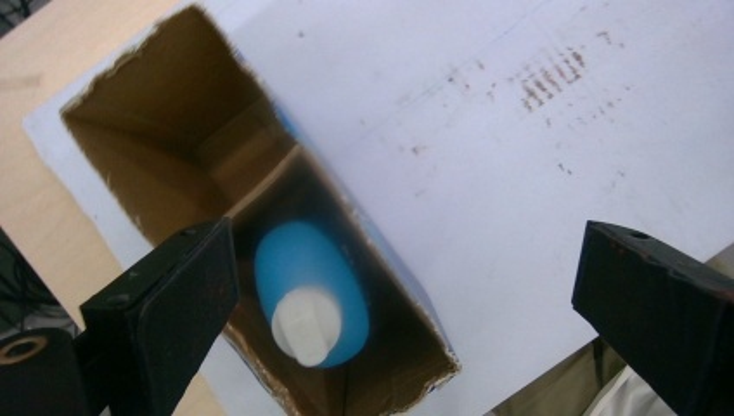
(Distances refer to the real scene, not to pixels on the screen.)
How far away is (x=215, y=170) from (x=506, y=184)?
0.930 ft

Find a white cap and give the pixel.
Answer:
[307, 323]

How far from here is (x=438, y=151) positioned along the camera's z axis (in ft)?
1.204

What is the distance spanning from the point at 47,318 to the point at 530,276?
1.219 m

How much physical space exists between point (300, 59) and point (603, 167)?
31.5cm

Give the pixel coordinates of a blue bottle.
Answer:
[314, 286]

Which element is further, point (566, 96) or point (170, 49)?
point (566, 96)

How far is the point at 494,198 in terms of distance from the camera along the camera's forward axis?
1.209 feet

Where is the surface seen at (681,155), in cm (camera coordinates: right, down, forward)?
(31.2, -5.3, 37.0)

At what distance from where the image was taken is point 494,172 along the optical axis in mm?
368

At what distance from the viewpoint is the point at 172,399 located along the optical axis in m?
0.069

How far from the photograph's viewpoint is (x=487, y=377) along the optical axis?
0.375m

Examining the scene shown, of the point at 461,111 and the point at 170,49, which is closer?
the point at 170,49

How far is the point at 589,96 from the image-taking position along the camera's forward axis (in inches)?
14.42

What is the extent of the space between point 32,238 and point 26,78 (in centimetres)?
15.9

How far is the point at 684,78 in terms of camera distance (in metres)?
0.370

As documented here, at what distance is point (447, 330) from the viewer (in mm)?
373

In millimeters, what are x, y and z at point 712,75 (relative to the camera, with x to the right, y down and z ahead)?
(343, -133, 371)
